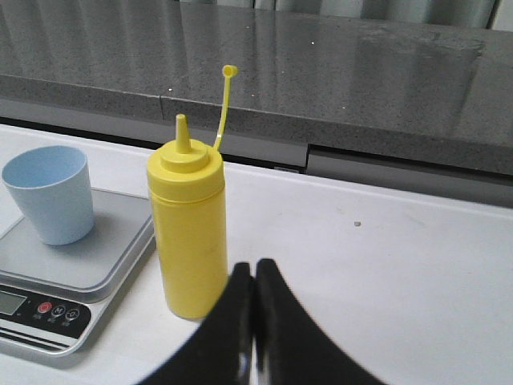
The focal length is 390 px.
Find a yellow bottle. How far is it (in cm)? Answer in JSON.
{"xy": [186, 168], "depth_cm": 29.9}
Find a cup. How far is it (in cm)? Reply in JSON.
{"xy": [65, 202], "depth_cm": 37.2}
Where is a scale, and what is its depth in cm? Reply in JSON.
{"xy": [58, 289], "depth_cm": 36.9}
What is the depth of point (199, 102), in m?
0.570
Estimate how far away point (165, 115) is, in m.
0.595
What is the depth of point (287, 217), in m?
0.514
